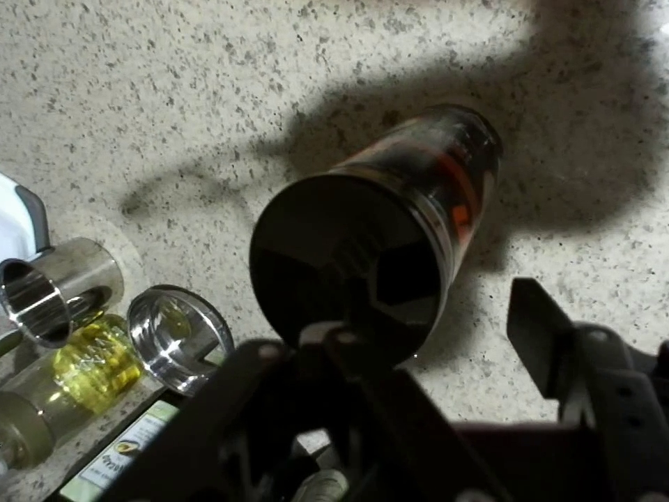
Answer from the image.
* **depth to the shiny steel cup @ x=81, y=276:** 55.1 cm.
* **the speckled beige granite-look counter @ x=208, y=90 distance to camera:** 44.4 cm.
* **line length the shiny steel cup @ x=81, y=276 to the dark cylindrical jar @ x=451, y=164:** 45.6 cm.
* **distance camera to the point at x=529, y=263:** 38.4 cm.
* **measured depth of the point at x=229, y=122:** 44.8 cm.
